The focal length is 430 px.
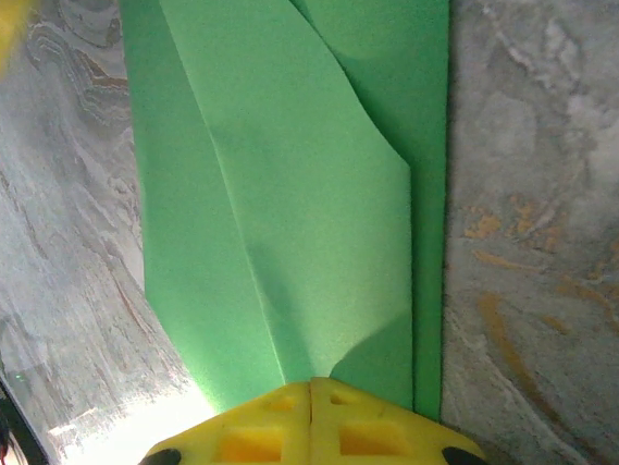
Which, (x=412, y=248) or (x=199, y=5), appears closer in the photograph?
(x=412, y=248)

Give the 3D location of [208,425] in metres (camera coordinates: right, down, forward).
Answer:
(-0.017, 0.033, 0.071)

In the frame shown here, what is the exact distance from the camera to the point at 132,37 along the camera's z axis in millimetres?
117

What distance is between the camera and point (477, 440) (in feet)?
0.233

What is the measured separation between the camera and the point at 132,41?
0.117m

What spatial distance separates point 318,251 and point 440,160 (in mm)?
30

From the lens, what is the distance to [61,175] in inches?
6.83

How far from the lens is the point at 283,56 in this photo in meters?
0.080

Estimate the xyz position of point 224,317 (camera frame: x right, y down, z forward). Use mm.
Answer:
(-23, 23, 113)

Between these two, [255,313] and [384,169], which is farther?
[255,313]

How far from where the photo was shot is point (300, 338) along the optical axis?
0.304 feet

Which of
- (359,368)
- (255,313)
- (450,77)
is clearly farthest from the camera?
(255,313)

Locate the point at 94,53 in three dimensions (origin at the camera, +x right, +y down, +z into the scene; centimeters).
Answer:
(-6.9, -5.7, 13.5)

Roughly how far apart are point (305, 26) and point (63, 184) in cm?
14.1

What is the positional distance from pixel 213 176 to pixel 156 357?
0.255ft

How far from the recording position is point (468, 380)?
0.230ft

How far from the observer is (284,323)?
95 millimetres

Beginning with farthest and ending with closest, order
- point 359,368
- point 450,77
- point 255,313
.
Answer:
point 255,313 > point 359,368 > point 450,77

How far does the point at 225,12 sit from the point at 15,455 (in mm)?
396

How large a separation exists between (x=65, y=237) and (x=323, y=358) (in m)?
0.147

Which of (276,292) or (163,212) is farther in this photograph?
(163,212)

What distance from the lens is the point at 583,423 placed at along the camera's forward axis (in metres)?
0.059
